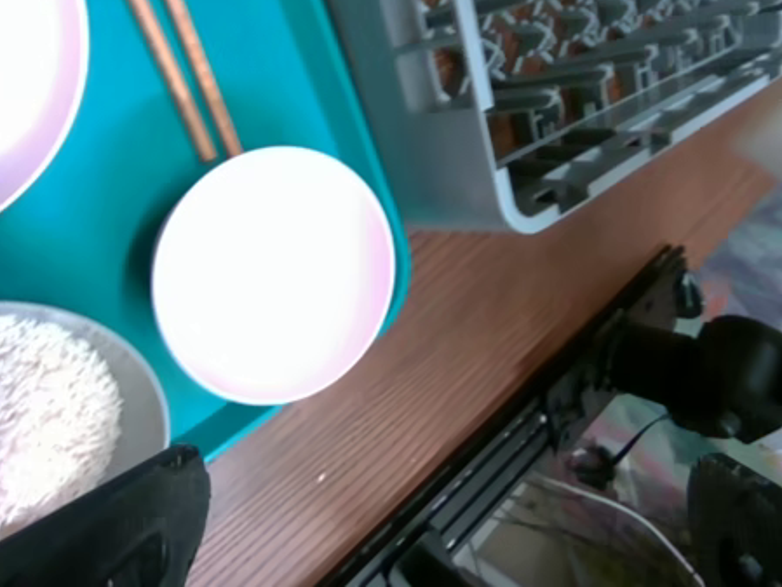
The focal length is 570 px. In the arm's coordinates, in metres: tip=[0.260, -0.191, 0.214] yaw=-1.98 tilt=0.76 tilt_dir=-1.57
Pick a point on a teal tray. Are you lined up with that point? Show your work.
Teal tray: pixel (60, 255)
Going straight down, the gripper lands at: (158, 299)
Offset right in the picture ≈ -0.026 m
Offset up in the picture ≈ 0.015 m
Picture right, in the arm's axes = (cos(yaw), sin(yaw)) = (cos(-1.98), sin(-1.98)) = (-0.398, -0.917)
Picture up, in the arm's axes = (-sin(yaw), cos(yaw)) = (0.917, -0.398)
Move = offset right × picture right + offset up × picture up = -0.026 × (-0.398, -0.917) + 0.015 × (0.917, -0.398) = (0.024, 0.018) m
New position = tip + move = (0.260, -0.191) + (0.024, 0.018) = (0.284, -0.173) m
Distance to move = √(0.024² + 0.018²) = 0.030 m
Lined up (within 0.02 m)? 0.030 ≥ 0.02, so no
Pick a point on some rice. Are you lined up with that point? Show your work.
Rice: pixel (6, 394)
Going straight down, the gripper lands at: (158, 299)
Offset right in the picture ≈ -0.051 m
Offset up in the picture ≈ -0.038 m
Picture right, in the arm's axes = (cos(yaw), sin(yaw)) = (cos(-1.98), sin(-1.98)) = (-0.398, -0.917)
Picture up, in the arm's axes = (-sin(yaw), cos(yaw)) = (0.917, -0.398)
Move = offset right × picture right + offset up × picture up = -0.051 × (-0.398, -0.917) + (-0.038) × (0.917, -0.398) = (-0.015, 0.062) m
New position = tip + move = (0.260, -0.191) + (-0.015, 0.062) = (0.245, -0.129) m
Distance to move = √((-0.015)² + 0.062²) = 0.064 m
Lined up (within 0.02 m)? 0.064 ≥ 0.02, so no
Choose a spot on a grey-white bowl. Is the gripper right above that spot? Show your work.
Grey-white bowl: pixel (145, 420)
Going straight down, the gripper lands at: (158, 299)
Offset right in the picture ≈ -0.006 m
Offset up in the picture ≈ -0.055 m
Picture right, in the arm's axes = (cos(yaw), sin(yaw)) = (cos(-1.98), sin(-1.98)) = (-0.398, -0.917)
Picture up, in the arm's axes = (-sin(yaw), cos(yaw)) = (0.917, -0.398)
Move = offset right × picture right + offset up × picture up = -0.006 × (-0.398, -0.917) + (-0.055) × (0.917, -0.398) = (-0.048, 0.027) m
New position = tip + move = (0.260, -0.191) + (-0.048, 0.027) = (0.212, -0.164) m
Distance to move = √((-0.048)² + 0.027²) = 0.055 m
Lined up (within 0.02 m)? 0.055 ≥ 0.02, so no
